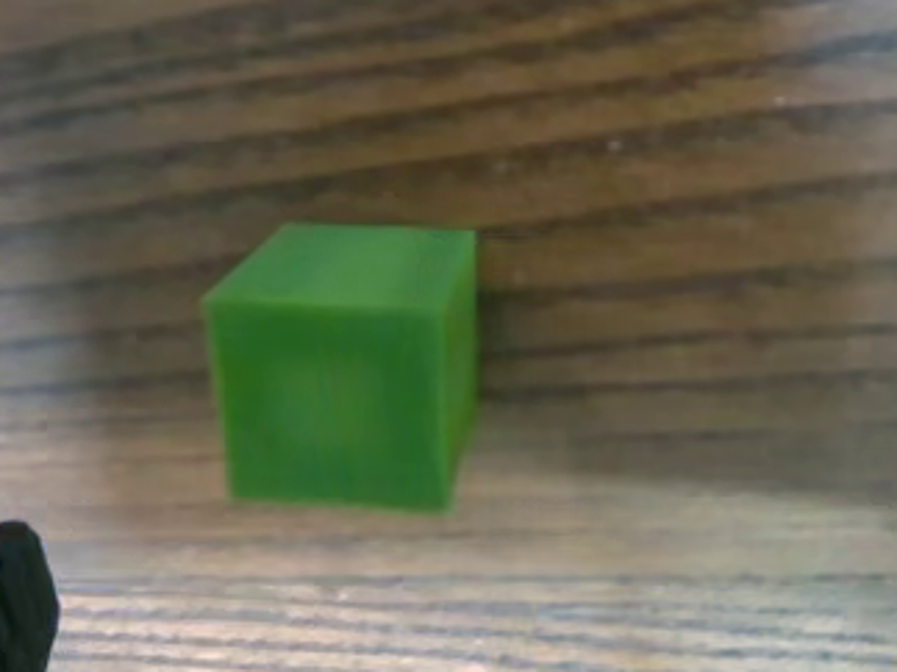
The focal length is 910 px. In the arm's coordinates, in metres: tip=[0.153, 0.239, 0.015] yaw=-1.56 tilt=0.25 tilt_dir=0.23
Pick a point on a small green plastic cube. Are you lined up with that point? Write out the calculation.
Small green plastic cube: at (337, 367)
Spot straight below the gripper: (524, 427)
Gap right in the picture ≈ -0.017 m
Gap up in the picture ≈ 0.021 m
Picture right, in the arm's axes = (cos(yaw), sin(yaw)) = (cos(-1.56), sin(-1.56)) = (0.011, -1.000)
Picture up, in the arm's axes = (-sin(yaw), cos(yaw)) = (1.000, 0.011)
Move = gap right × picture right + gap up × picture up = -0.017 × (0.011, -1.000) + 0.021 × (1.000, 0.011) = (0.021, 0.017) m
Goal = tip + move = (0.153, 0.239) + (0.021, 0.017) = (0.174, 0.256) m
Distance to move = √(0.021² + 0.017²) = 0.027 m
Lined up (within 0.02 m)? 0.027 ≥ 0.02, so no
